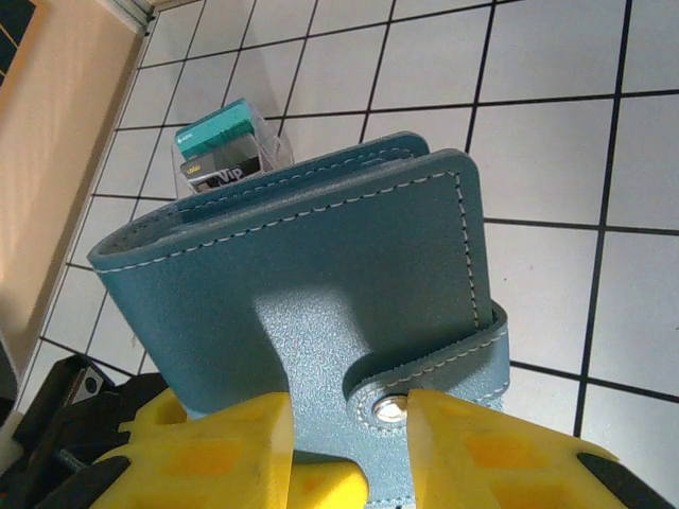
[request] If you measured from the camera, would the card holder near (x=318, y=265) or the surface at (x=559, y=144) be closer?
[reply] the card holder near (x=318, y=265)
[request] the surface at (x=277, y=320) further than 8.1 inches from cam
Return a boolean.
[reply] false
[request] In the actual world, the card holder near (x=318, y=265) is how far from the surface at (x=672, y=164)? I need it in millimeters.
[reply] around 298 millimeters
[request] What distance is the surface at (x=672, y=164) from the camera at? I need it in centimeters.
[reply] around 26.9 centimeters
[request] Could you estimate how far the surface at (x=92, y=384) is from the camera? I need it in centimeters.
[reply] around 15.6 centimeters
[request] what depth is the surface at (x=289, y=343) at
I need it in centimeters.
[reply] around 8.6 centimeters
